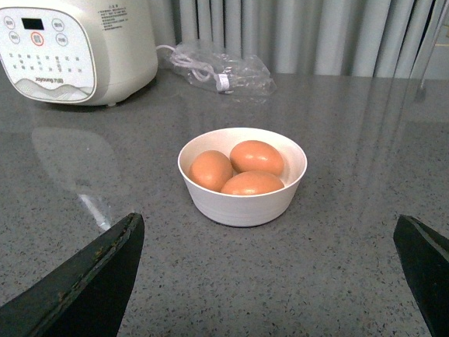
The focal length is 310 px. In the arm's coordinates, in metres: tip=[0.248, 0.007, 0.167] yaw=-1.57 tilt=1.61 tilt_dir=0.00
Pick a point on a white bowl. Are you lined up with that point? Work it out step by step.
White bowl: pixel (243, 203)
Spot straight below the gripper: below the image
Gap right in the image: about -0.006 m
Gap up in the image: about 0.119 m
Image right, in the arm's axes = (cos(yaw), sin(yaw)) = (cos(-1.57), sin(-1.57)) = (0.001, -1.000)
Image up, in the arm's axes = (-sin(yaw), cos(yaw)) = (1.000, 0.001)
Move = gap right * image right + gap up * image up = -0.006 * (0.001, -1.000) + 0.119 * (1.000, 0.001) = (0.119, 0.006) m
Goal = tip + move = (0.248, 0.007) + (0.119, 0.006) = (0.367, 0.013) m
Length of the move = sqrt(0.119^2 + 0.006^2) = 0.119 m
Lined up (within 0.02 m)? 0.119 >= 0.02, so no
